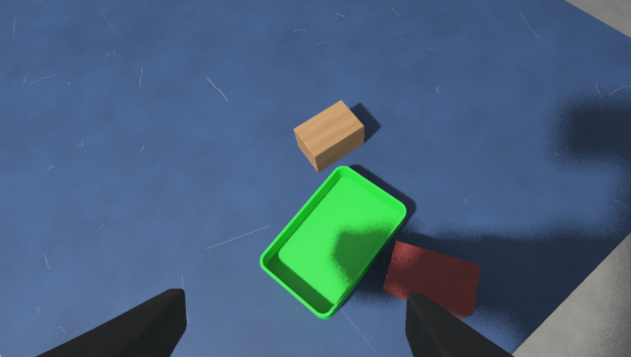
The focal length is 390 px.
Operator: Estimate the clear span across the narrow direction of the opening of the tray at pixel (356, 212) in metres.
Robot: 0.053 meters.
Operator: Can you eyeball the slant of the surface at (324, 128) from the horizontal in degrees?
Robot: 0°.
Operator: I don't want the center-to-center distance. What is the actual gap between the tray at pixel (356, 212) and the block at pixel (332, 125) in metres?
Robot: 0.011 meters.
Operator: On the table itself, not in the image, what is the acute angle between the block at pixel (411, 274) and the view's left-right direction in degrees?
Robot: 19°.
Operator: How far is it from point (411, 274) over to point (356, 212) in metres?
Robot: 0.061 meters.
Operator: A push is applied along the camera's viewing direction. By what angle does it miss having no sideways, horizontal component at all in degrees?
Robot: 25°.
